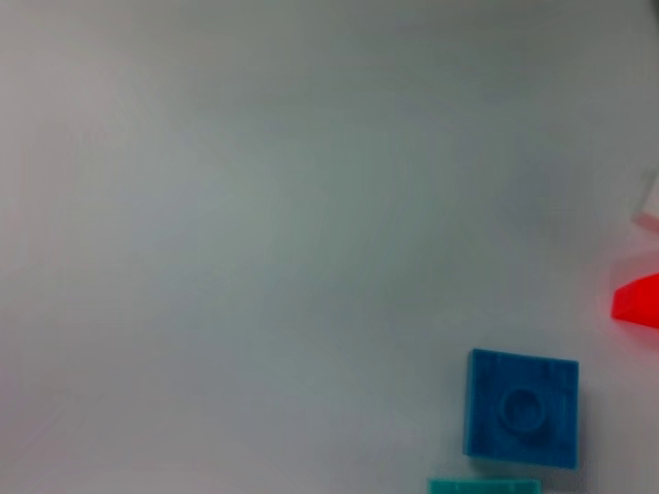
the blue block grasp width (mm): 34
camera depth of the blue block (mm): 194
